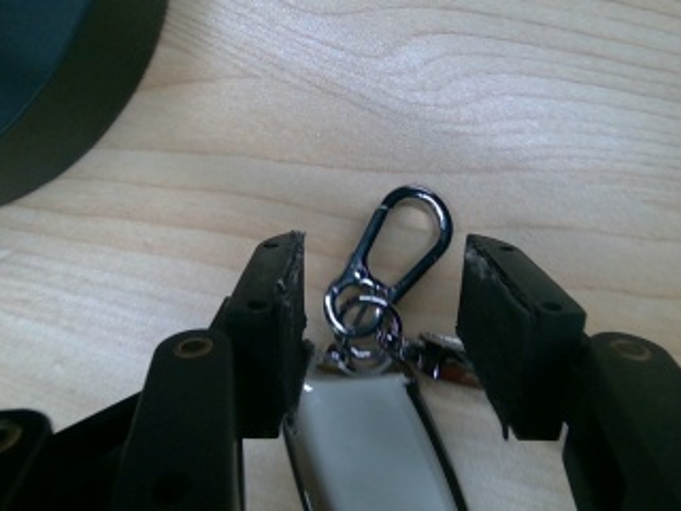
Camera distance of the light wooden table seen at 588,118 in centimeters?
12.7cm
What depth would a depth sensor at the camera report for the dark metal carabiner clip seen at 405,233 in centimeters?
12.9cm
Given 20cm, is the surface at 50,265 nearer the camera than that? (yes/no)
Yes
